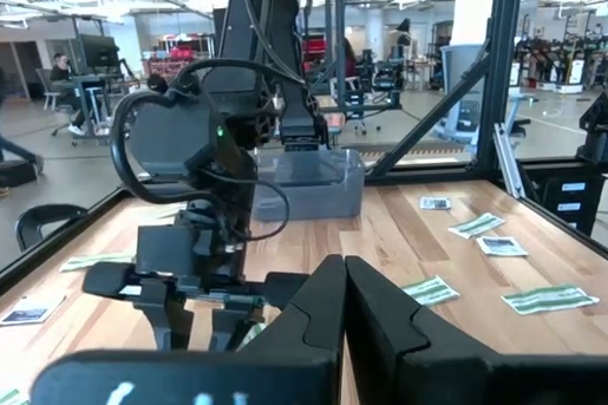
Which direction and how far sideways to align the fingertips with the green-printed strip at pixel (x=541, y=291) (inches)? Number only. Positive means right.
+9.3
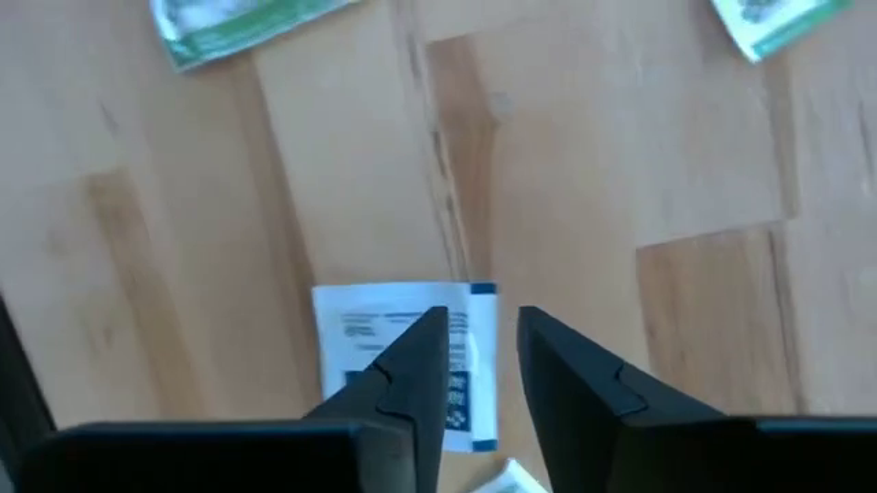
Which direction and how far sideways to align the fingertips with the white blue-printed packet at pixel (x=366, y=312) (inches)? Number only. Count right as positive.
-1.4
